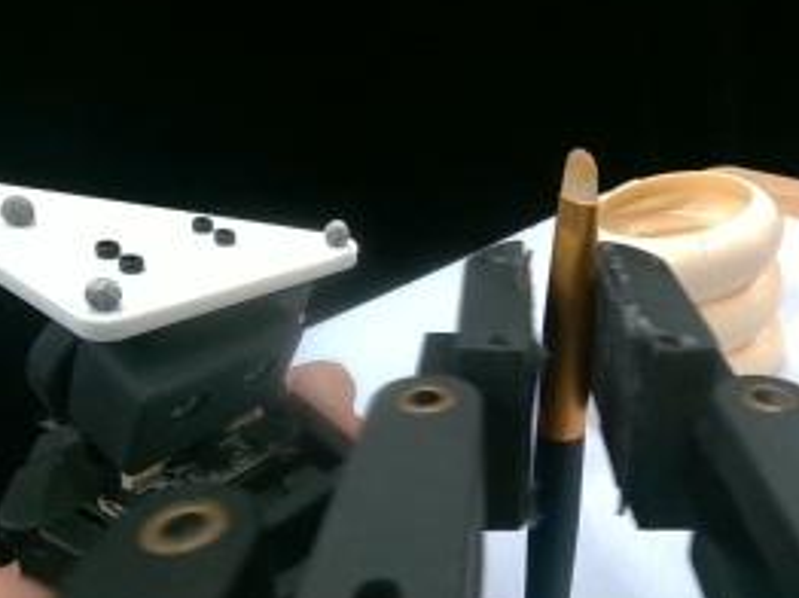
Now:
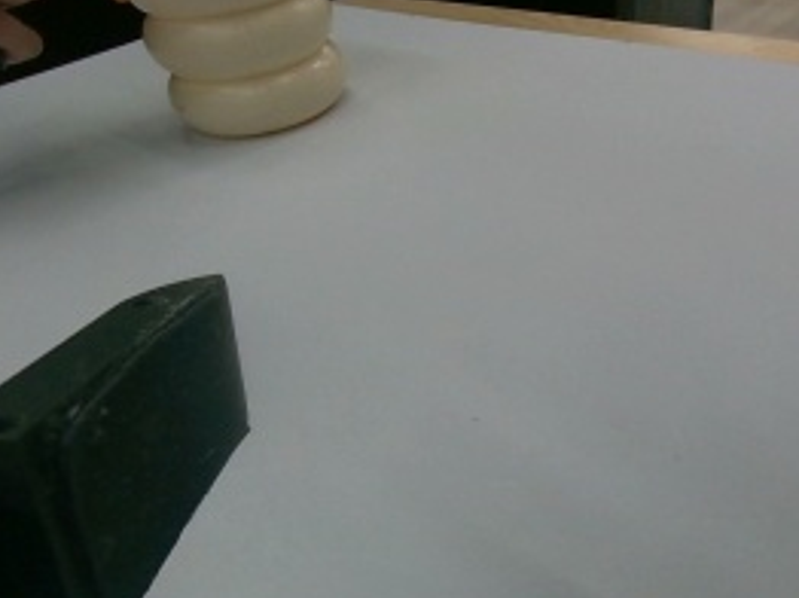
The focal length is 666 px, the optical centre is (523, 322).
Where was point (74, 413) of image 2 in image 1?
on the gripper
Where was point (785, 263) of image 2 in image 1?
out of view
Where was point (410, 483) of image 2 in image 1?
out of view
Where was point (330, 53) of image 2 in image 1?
[775, 324]
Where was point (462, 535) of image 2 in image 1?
out of view
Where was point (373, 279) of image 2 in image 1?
out of view
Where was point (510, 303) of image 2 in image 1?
out of view
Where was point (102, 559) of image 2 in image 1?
on the gripper
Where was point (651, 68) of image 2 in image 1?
out of view
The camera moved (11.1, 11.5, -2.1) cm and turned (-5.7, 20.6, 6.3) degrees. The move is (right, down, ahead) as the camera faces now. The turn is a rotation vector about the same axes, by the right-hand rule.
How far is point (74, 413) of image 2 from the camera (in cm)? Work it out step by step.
Same point in image 1: it moves with the camera, so can't triangulate
Depth by eye ≈ 5.9 cm
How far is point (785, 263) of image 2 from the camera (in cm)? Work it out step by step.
Same point in image 1: out of view, so can't triangulate
Depth by eye ≈ 23.9 cm
